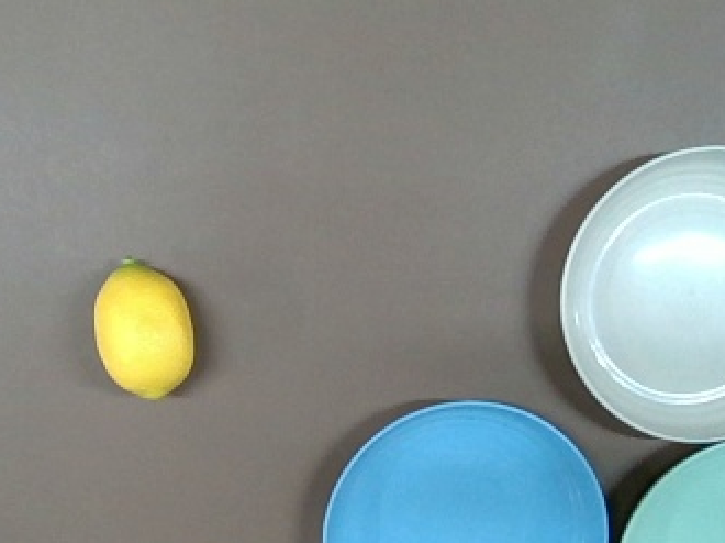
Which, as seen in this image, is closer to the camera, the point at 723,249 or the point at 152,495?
the point at 152,495

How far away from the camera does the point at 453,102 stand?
601 mm

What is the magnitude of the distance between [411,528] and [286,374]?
14.1cm

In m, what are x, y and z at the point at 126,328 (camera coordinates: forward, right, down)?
(0.512, -0.146, 0.035)

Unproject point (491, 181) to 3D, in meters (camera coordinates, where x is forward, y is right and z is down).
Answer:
(0.605, 0.085, -0.060)

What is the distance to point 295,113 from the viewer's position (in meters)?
0.59

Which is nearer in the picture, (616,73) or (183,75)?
(183,75)

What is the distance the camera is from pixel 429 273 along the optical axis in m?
0.60

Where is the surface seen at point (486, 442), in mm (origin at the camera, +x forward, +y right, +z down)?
(600, 85, 120)

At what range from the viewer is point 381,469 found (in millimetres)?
590

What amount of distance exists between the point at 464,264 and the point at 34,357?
0.30m

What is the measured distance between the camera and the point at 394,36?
1.951ft

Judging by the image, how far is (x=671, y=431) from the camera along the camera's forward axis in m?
0.60

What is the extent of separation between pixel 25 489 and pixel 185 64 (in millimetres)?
314

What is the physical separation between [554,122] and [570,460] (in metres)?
0.23

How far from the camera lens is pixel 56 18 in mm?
565

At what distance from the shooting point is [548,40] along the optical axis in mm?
608

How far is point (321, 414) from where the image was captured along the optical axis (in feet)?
1.95

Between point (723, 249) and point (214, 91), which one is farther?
point (723, 249)

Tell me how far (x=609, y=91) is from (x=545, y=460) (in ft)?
0.83

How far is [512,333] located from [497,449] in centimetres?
8.2
